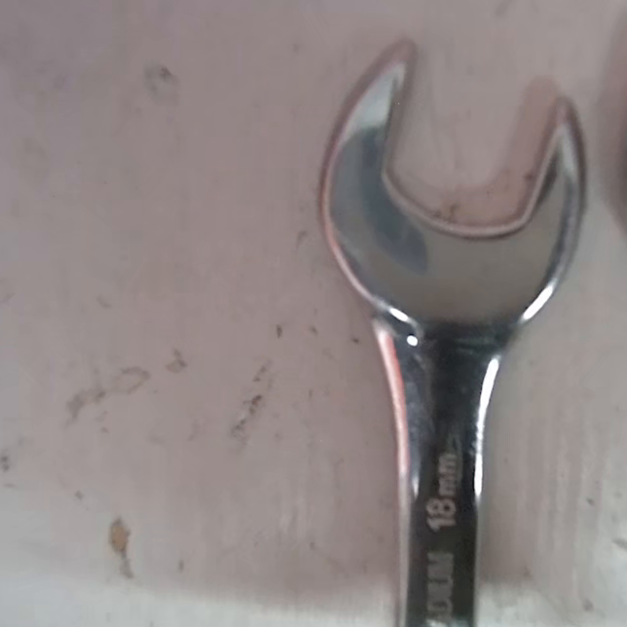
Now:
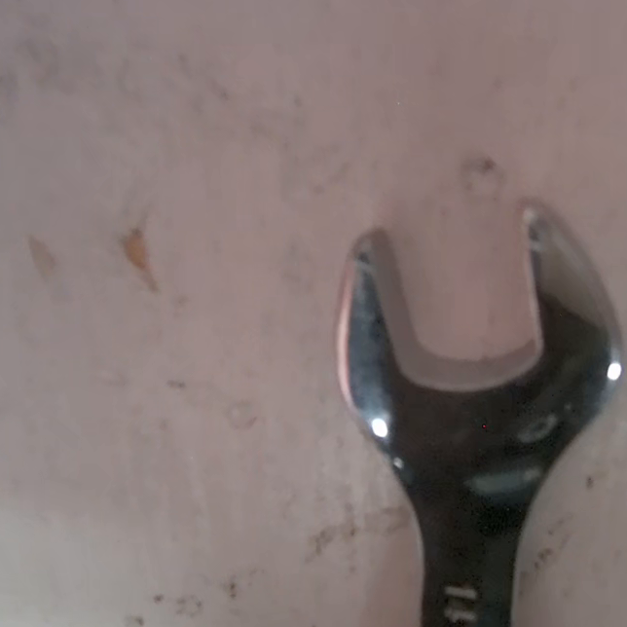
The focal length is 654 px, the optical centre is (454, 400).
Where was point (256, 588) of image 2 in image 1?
[26, 459]
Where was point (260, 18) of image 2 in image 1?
out of view
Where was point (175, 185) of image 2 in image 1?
out of view
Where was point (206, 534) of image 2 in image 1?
out of view
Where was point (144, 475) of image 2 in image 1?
out of view
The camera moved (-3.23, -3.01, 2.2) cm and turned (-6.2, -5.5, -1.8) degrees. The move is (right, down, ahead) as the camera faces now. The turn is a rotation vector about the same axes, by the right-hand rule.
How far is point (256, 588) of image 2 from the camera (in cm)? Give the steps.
Same point in image 1: (26, 459)
Lens distortion: small, but non-square pixels can throw off triangulation
Depth ≈ 9.3 cm
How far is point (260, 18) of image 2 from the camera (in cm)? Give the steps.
Same point in image 1: out of view, so can't triangulate
Depth ≈ 6.2 cm
